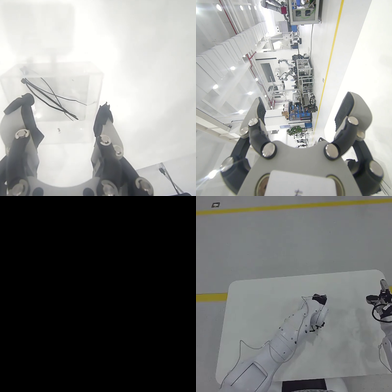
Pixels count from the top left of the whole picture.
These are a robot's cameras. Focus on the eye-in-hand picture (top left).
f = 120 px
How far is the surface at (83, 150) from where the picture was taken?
Approx. 22.4 centimeters.

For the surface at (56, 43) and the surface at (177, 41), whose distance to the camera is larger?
The surface at (177, 41).

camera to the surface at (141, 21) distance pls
Approx. 14.7 centimeters.

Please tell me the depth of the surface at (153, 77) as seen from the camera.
Approx. 18.4 centimeters.

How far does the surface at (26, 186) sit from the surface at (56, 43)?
Approx. 13.2 centimeters.

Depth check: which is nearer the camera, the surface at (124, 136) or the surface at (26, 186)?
The surface at (26, 186).

